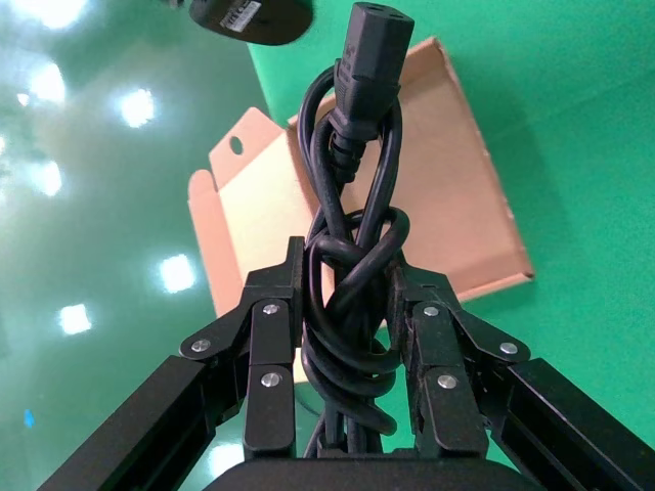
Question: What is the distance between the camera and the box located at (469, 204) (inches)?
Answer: 17.3

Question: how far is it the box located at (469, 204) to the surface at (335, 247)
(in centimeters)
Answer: 31.9

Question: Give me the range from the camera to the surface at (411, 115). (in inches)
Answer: 18.3

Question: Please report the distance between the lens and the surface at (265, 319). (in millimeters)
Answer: 117

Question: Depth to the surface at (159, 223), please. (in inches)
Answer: 68.5

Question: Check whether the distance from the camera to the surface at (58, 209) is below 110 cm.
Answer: no

